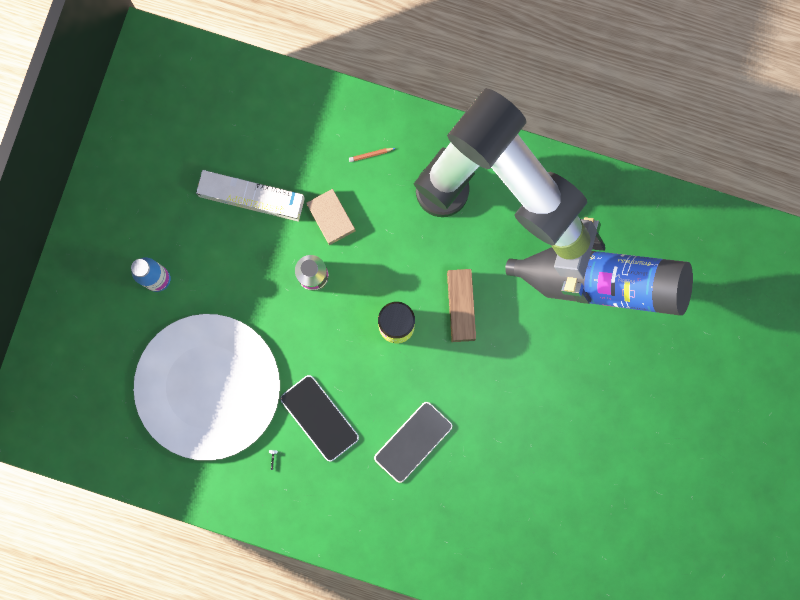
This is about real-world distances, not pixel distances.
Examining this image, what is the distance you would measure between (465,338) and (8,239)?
2.690 ft

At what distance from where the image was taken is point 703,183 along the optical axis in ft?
10.035

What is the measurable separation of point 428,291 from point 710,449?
594 millimetres

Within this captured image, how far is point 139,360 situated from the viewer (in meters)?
2.326

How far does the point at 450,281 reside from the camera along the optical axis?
7.572 feet

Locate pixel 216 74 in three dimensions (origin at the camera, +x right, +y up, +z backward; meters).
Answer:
(-0.349, 0.428, -2.401)

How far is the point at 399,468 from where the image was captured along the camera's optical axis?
2.312 metres

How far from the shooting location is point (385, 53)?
121.87 inches

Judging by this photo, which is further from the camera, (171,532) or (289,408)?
(171,532)

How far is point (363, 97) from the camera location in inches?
94.30

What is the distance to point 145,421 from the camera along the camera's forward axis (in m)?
2.315

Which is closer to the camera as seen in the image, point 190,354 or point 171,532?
point 190,354

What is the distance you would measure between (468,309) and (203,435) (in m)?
0.538

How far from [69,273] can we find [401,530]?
0.780 m

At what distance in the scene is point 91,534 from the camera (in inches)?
117.05

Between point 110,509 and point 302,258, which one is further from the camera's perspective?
point 110,509

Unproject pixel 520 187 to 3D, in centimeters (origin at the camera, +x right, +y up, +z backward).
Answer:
(17.3, 16.2, -181.9)

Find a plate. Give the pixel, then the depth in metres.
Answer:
[206,387], 2.333 metres
